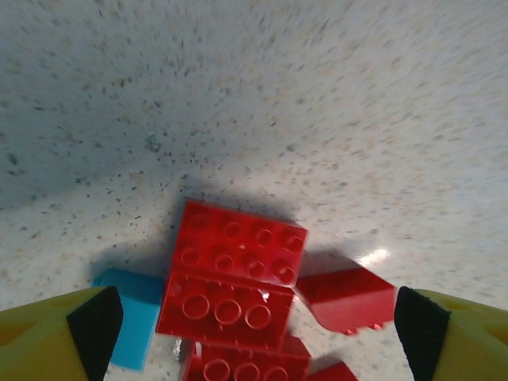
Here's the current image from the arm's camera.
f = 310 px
If a tool sweeps the light blue lego near <135, 317> rightward in the camera image, does the light blue lego near <135, 317> get closer to the lowest red legos near <246, 367>? -> yes
If you edit the photo so the light blue lego near <135, 317> and the lowest red legos near <246, 367> trade places, would the lowest red legos near <246, 367> then be on the left or right of the light blue lego near <135, 317>? -> left
